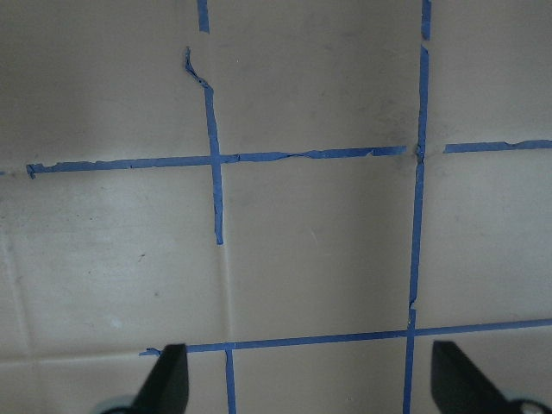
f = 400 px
Operator: Depth to the spot at pixel (522, 109), please. In meters, please. Tell me briefly.
Robot: Depth: 0.458 m.
Operator: I need to know: is the spot at pixel (255, 322) nearer the camera than the spot at pixel (234, 15) is? (yes/no)
Robot: No.
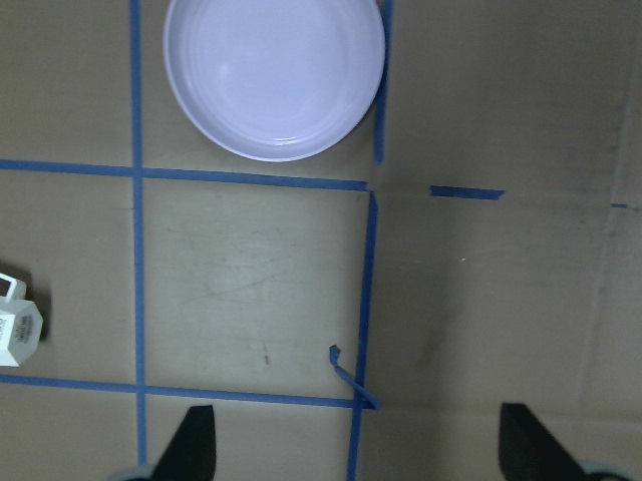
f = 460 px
Operator: Depth to the spot at pixel (83, 365), please. In meters, please. Tell me briefly.
Robot: Depth: 0.510 m.
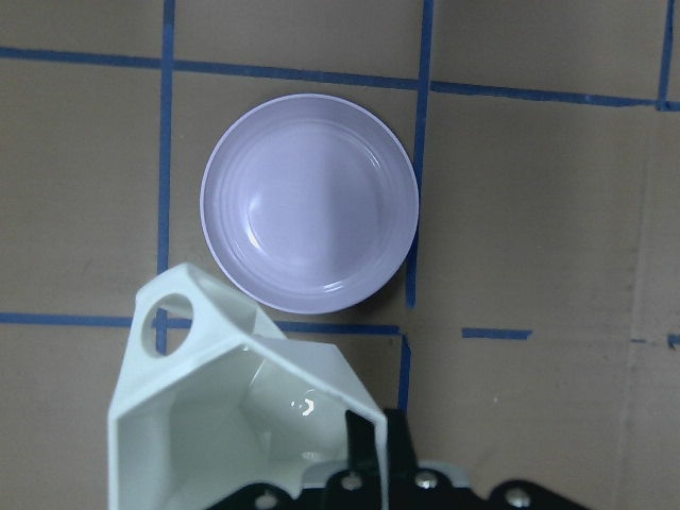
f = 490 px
Operator: Depth to the spot at pixel (596, 468), please. In meters, please. Tell me briefly.
Robot: Depth: 0.525 m.
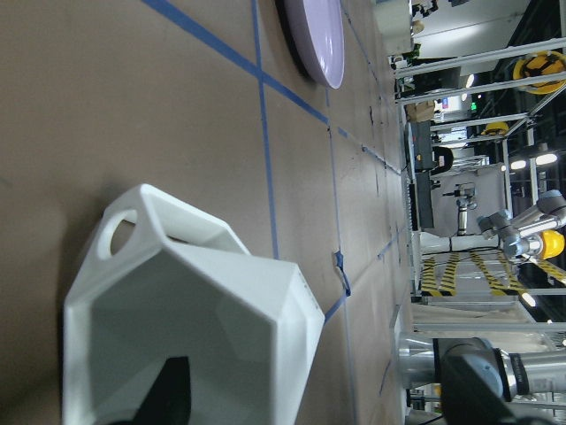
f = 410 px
Operator: Depth to the spot at pixel (46, 64), please. In meters, please. Tell me briefly.
Robot: Depth: 0.141 m.
